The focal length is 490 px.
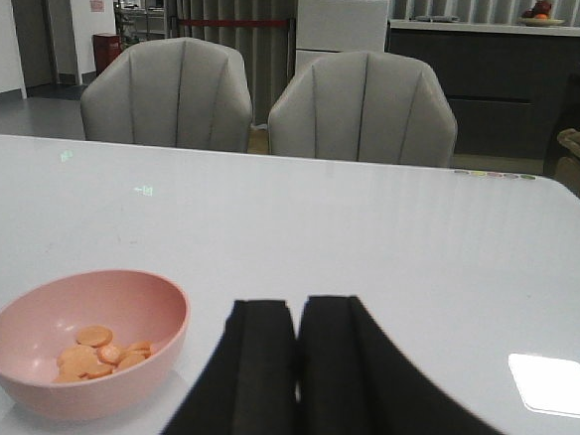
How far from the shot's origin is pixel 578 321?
47.1 cm

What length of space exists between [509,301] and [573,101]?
1.770 meters

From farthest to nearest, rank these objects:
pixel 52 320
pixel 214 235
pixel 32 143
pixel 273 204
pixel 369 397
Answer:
pixel 32 143
pixel 273 204
pixel 214 235
pixel 52 320
pixel 369 397

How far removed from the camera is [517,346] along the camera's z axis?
433mm

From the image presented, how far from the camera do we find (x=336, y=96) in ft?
4.307

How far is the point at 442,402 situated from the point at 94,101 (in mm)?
1415

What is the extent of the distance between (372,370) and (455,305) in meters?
0.429

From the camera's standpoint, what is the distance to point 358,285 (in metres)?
0.510

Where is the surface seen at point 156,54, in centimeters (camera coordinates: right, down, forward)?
(-38.4, -47.0, 139.5)

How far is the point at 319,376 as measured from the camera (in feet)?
0.308

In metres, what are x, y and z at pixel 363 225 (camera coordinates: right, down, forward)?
(0.097, 0.011, 0.644)

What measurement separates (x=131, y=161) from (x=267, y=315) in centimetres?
79.5

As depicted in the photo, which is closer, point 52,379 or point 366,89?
point 52,379

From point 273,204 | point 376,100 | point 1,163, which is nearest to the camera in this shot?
point 273,204

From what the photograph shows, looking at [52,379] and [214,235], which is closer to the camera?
[52,379]

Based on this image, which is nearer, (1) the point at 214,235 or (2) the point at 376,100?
(1) the point at 214,235

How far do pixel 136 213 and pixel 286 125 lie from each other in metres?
0.676

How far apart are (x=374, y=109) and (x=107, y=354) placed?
107.0 centimetres

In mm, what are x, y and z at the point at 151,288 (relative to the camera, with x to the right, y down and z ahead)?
(-115, 59, 408)

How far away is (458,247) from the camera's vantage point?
59.9cm

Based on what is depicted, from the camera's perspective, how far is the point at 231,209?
677mm

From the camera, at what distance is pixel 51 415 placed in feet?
0.993

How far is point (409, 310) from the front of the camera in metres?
0.473
